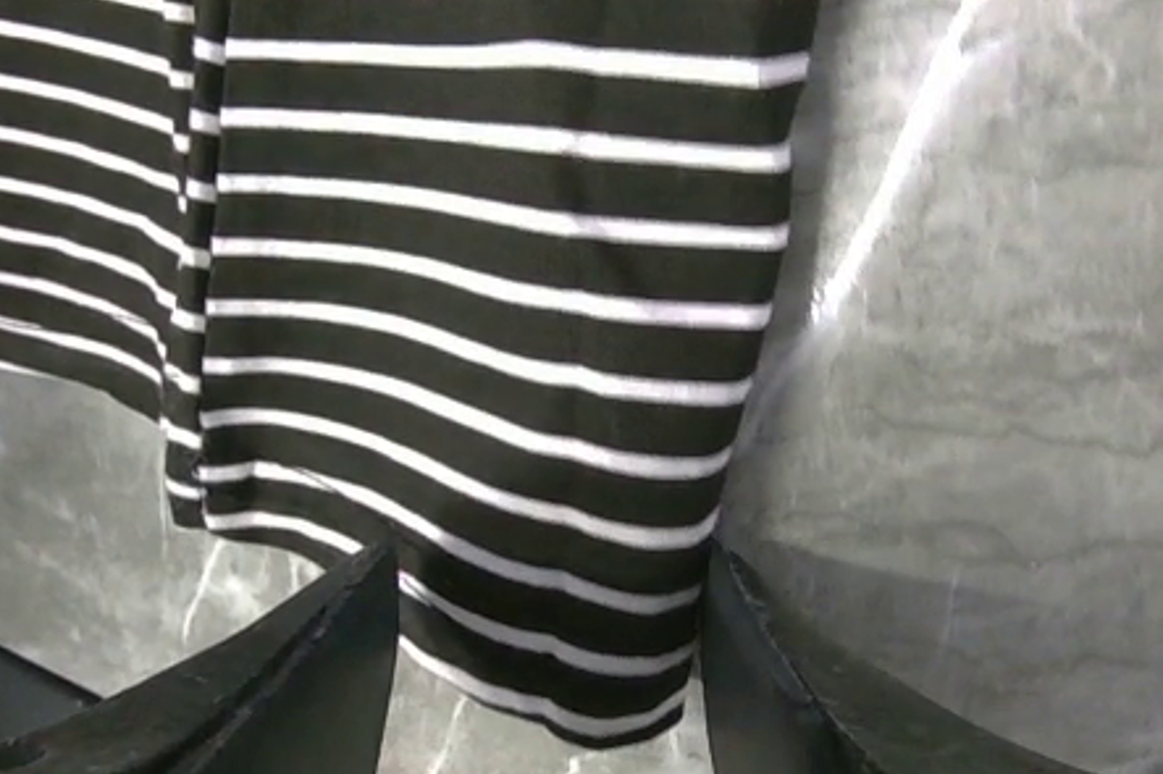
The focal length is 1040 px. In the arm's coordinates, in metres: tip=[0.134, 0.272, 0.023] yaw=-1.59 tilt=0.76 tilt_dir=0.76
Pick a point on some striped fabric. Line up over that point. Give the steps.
Striped fabric: at (360, 148)
Going straight down, the gripper lands at: (545, 578)
Error right in the picture ≈ -0.030 m
Error up in the picture ≈ 0.058 m
Picture right, in the arm's axes = (cos(yaw), sin(yaw)) = (cos(-1.59), sin(-1.59)) = (-0.019, -1.000)
Picture up, in the arm's axes = (-sin(yaw), cos(yaw)) = (1.000, -0.019)
Move = error right × picture right + error up × picture up = -0.030 × (-0.019, -1.000) + 0.058 × (1.000, -0.019) = (0.059, 0.029) m
Goal = tip + move = (0.134, 0.272) + (0.059, 0.029) = (0.193, 0.301) m
Length of the move = √(0.059² + 0.029²) = 0.066 m
Lined up already (within 0.02 m)? 0.066 ≥ 0.02, so no
